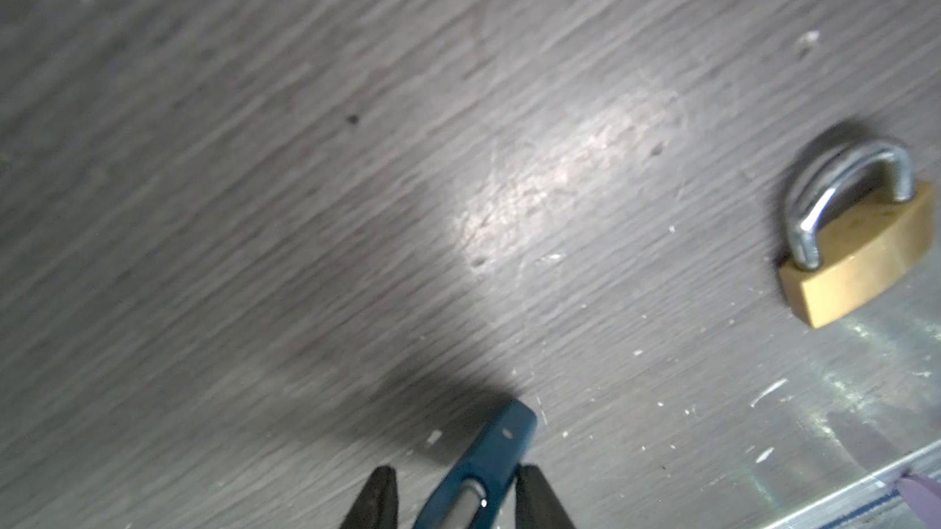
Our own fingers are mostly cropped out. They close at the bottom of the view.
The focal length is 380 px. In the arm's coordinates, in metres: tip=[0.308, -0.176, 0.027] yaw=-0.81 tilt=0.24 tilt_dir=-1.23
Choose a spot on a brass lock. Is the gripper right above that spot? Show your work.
Brass lock: pixel (849, 259)
Going straight down, the gripper lands at: (435, 429)
Gap right in the image ≈ 0.106 m
Gap up in the image ≈ 0.045 m
Image right, in the arm's axes = (cos(yaw), sin(yaw)) = (cos(-0.81), sin(-0.81)) = (0.689, -0.724)
Image up, in the arm's axes = (-sin(yaw), cos(yaw)) = (0.724, 0.689)
Move = gap right * image right + gap up * image up = 0.106 * (0.689, -0.724) + 0.045 * (0.724, 0.689) = (0.106, -0.046) m
New position = tip + move = (0.308, -0.176) + (0.106, -0.046) = (0.414, -0.222) m
Distance to move = sqrt(0.106^2 + (-0.046)^2) = 0.116 m
Lined up (within 0.02 m)? 0.116 >= 0.02, so no
